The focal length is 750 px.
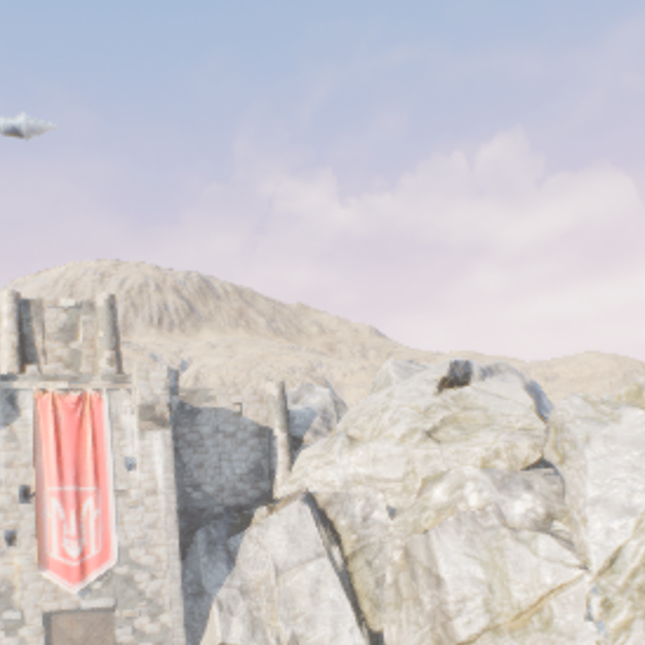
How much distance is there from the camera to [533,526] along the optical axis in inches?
1176

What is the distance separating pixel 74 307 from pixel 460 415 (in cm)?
2068

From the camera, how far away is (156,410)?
1322 inches

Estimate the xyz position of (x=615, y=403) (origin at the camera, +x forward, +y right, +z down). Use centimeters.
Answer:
(3386, 1268, 391)

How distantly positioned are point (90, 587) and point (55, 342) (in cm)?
1358

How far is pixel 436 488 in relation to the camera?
33.9 meters

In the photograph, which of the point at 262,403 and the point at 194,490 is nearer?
the point at 194,490

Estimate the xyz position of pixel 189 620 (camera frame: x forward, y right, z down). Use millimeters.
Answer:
(32670, -6169, 13946)

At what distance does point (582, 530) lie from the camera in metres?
28.4

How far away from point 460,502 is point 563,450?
4.88m

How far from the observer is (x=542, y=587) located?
91.0 ft

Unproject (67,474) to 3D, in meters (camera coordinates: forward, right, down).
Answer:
(31.39, -11.13, 6.73)

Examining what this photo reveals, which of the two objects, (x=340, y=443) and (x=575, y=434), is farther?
(x=340, y=443)

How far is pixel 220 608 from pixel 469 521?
11.9 meters

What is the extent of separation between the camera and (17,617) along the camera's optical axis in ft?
94.6

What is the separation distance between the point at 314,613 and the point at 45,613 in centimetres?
1177

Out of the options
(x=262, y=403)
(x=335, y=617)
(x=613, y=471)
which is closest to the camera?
(x=613, y=471)

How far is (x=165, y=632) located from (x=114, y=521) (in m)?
5.43

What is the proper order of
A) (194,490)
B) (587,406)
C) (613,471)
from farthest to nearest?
(194,490) → (587,406) → (613,471)

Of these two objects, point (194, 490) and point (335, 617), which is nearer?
point (335, 617)

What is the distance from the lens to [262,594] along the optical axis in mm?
33139

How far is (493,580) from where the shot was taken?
29220 mm

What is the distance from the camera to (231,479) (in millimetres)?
37217
